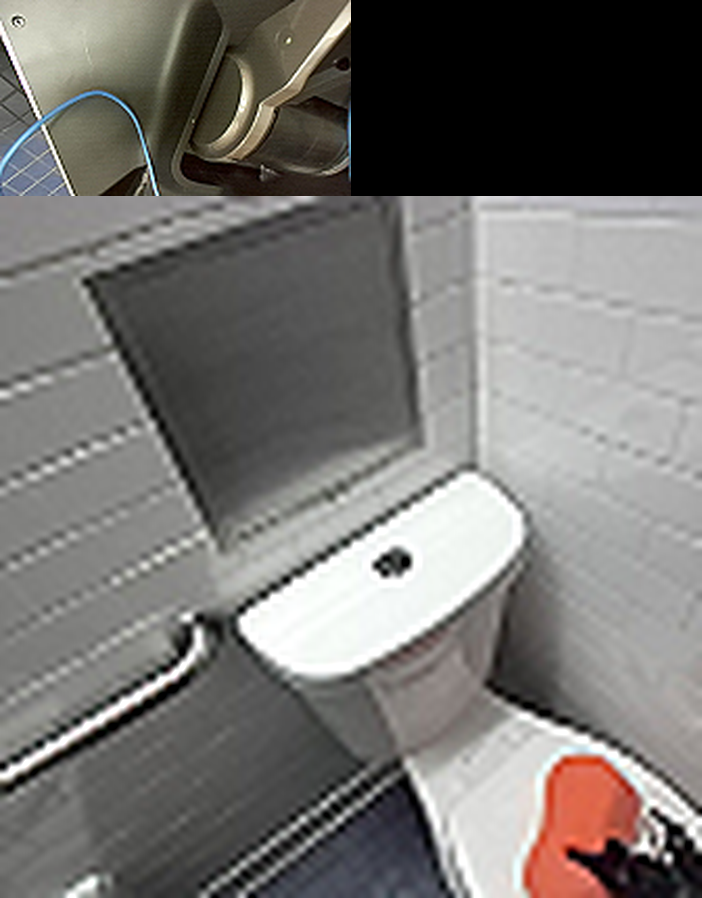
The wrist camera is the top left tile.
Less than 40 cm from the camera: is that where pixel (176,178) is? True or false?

True.

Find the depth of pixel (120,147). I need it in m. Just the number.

0.209

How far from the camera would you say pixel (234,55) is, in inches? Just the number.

7.3

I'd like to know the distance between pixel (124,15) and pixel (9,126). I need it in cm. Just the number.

45.6

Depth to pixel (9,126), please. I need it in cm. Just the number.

45.1

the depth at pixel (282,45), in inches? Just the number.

5.9

